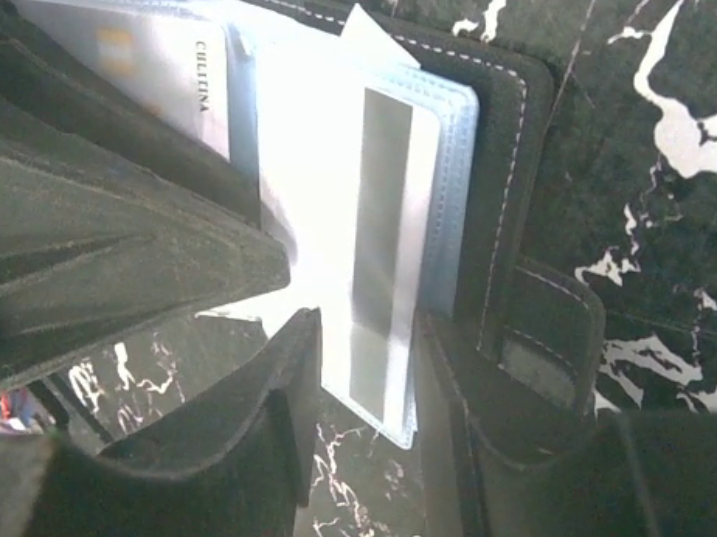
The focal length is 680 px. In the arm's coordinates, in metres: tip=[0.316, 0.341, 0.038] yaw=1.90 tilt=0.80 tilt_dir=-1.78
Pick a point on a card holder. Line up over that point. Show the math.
Card holder: at (526, 312)
Going straight down, the gripper lands at: (387, 305)
Error right in the image: about 0.029 m
Error up in the image: about 0.004 m
Image right, in the arm's axes = (cos(yaw), sin(yaw)) = (cos(1.90), sin(1.90)) = (-0.323, 0.946)
Image up, in the arm's axes = (-sin(yaw), cos(yaw)) = (-0.946, -0.323)
Move = error right * image right + error up * image up = 0.029 * (-0.323, 0.946) + 0.004 * (-0.946, -0.323) = (-0.013, 0.026) m
Target = tip + move = (0.316, 0.341) + (-0.013, 0.026) = (0.303, 0.367) m
Distance to move = sqrt((-0.013)^2 + 0.026^2) = 0.029 m
Lined up before moving (within 0.02 m)? 0.029 >= 0.02, so no
